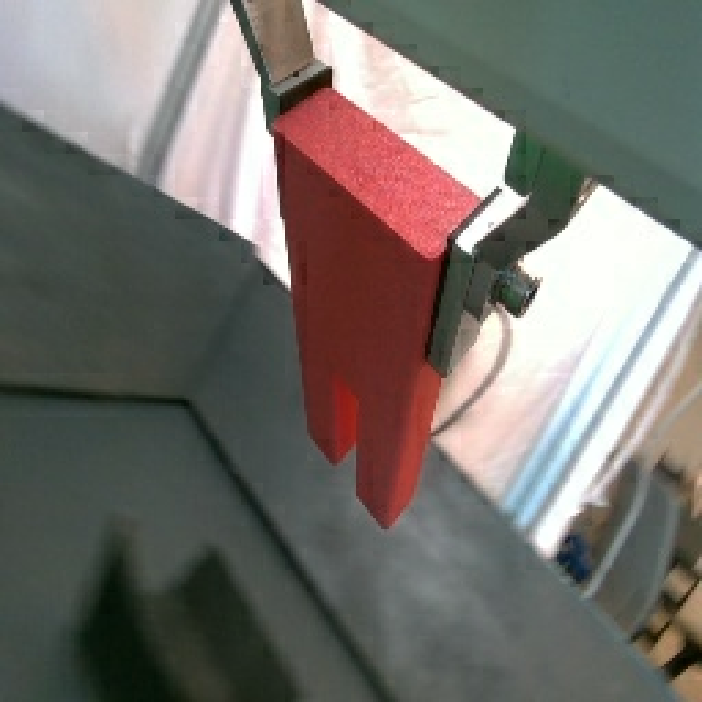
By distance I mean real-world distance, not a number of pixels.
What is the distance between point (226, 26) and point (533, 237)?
3.482ft

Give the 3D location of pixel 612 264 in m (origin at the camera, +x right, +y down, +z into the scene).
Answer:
(0.356, -0.089, 0.561)

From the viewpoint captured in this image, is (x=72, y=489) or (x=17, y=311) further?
(x=17, y=311)

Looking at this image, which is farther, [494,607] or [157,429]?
[157,429]

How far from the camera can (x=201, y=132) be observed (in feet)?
3.15

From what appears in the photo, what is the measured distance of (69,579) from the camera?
0.31m

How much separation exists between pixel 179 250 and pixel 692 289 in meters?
0.64

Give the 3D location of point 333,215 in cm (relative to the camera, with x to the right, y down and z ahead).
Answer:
(-0.3, -3.1, 12.6)

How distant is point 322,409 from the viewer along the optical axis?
211 mm

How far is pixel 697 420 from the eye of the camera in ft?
8.82

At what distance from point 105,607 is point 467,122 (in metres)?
0.68

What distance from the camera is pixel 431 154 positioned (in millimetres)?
715

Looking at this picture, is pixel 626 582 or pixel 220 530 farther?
pixel 626 582

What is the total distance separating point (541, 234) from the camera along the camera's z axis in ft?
0.30

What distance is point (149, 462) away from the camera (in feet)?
1.48

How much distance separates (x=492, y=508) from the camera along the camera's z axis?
19.96 inches

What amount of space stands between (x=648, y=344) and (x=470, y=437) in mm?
234

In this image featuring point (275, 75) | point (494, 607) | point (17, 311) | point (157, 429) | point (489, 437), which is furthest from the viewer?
point (489, 437)

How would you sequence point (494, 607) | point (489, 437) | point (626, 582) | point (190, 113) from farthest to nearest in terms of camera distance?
point (626, 582)
point (190, 113)
point (489, 437)
point (494, 607)

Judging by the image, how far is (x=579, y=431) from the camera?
533mm

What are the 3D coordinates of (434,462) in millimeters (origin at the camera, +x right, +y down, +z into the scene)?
(115, 101, 536)

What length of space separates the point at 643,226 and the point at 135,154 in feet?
3.29

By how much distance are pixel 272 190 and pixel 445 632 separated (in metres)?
0.67
